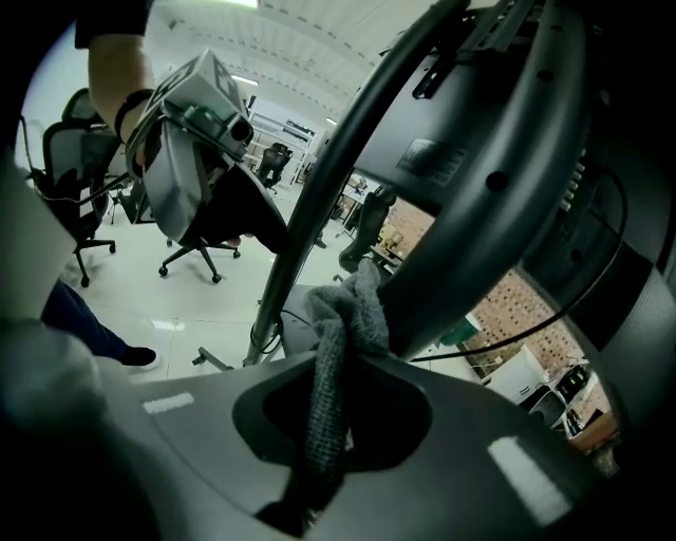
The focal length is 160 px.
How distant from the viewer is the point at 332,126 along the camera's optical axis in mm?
3911

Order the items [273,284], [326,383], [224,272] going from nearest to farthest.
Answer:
1. [326,383]
2. [273,284]
3. [224,272]

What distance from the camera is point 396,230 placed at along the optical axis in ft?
10.938

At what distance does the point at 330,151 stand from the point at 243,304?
1.141 meters

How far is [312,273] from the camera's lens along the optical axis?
180.2 centimetres

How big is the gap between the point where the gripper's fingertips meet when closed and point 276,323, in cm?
31.9

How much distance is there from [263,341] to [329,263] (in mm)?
1829

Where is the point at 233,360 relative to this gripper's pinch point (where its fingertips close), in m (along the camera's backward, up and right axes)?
(-0.605, -0.434, -0.569)

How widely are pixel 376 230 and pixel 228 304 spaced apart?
137.4 cm

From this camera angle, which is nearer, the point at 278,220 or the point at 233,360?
the point at 278,220

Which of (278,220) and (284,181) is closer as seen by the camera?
(278,220)

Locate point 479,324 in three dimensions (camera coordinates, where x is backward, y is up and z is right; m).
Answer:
(-1.847, -0.786, 2.051)

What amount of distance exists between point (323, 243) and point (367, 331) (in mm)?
2540

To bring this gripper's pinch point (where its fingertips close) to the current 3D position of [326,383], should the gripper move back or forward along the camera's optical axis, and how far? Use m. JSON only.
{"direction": "back", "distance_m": 0.021}

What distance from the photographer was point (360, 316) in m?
0.103

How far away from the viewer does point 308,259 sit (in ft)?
6.623

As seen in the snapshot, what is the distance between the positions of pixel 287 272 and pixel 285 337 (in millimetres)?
168

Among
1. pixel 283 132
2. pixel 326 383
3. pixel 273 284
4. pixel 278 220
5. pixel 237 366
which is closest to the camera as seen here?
pixel 326 383

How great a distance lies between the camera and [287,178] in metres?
4.747

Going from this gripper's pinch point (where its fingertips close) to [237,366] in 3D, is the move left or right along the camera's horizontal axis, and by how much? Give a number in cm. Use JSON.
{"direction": "left", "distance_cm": 54.4}

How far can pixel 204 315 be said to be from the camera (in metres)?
0.796

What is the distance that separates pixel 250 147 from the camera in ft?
12.206

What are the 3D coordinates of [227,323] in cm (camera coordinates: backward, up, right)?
(-85.4, -32.7, -69.9)

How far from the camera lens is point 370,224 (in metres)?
1.347

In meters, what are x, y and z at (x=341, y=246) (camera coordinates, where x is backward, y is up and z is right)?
(-2.947, 0.462, 0.039)

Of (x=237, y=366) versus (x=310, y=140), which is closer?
(x=237, y=366)

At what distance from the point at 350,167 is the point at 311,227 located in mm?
108
